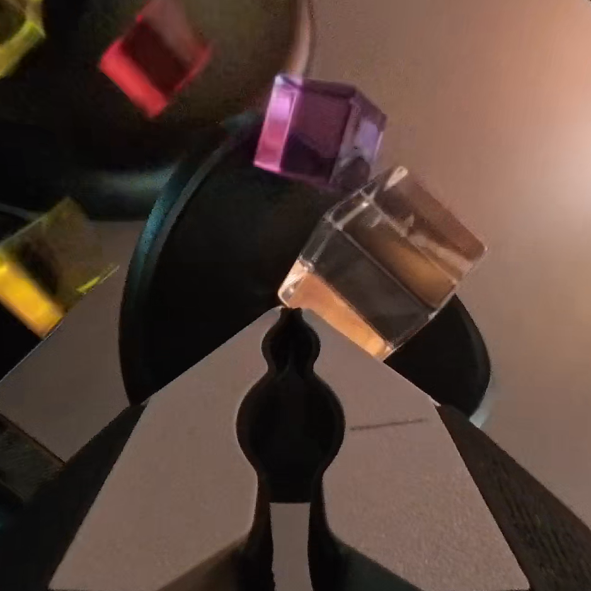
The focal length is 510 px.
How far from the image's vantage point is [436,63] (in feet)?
1.22

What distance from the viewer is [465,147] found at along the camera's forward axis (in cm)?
35.2

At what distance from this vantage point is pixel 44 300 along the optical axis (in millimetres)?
170

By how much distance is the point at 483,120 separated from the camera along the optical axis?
0.37 m

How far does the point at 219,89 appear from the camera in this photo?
9.72 inches

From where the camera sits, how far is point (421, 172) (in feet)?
1.07

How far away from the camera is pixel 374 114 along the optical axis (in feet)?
0.50

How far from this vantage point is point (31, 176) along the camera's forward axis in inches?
8.24

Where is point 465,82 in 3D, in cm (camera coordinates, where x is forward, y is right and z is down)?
(37.7, 11.9, -14.4)

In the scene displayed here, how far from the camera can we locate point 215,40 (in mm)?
256
